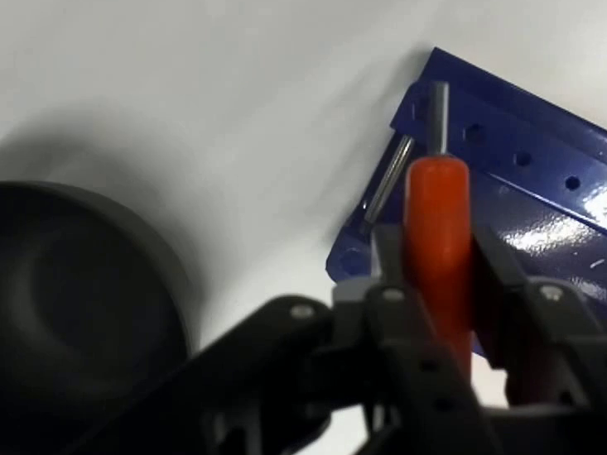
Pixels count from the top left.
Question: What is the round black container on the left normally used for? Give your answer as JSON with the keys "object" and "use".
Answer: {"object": "round black container", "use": "holding things placed inside it"}

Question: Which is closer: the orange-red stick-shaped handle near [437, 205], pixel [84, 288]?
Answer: That's the orange-red stick-shaped handle near [437, 205].

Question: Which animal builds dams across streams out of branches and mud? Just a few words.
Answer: The beaver

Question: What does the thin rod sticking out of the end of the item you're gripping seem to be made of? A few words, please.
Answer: Silvery metal

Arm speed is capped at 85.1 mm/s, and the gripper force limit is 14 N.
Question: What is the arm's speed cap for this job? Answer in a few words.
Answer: 85.1 mm/s

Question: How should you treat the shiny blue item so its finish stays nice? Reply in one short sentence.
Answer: Avoid scraping its glossy surface with hard or sharp edges.

